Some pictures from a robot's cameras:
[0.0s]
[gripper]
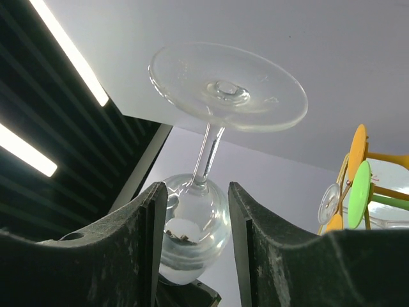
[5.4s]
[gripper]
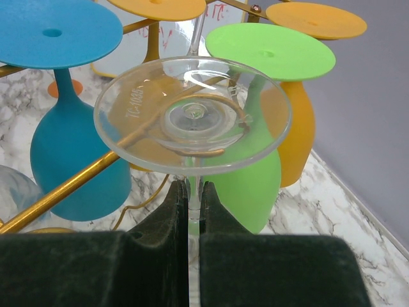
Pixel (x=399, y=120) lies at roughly 43cm from the camera.
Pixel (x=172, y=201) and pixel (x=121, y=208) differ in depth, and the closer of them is pixel (x=172, y=201).
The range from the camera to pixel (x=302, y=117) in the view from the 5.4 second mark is 24cm.
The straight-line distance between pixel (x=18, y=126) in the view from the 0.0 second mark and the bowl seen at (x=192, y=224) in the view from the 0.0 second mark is 201cm.
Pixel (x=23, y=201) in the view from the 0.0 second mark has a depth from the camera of 190cm.
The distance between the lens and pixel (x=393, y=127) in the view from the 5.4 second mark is 44cm.
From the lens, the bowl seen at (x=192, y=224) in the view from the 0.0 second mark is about 17cm away.
